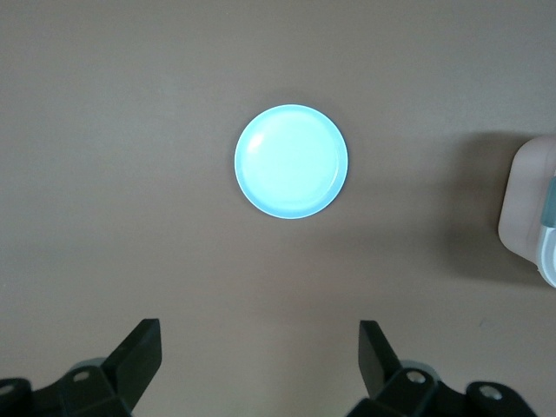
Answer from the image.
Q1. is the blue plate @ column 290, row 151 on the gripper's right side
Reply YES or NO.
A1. YES

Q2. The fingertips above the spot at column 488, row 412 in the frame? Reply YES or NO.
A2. YES

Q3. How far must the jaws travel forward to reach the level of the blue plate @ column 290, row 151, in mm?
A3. About 410 mm

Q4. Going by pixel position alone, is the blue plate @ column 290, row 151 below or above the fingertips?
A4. Above

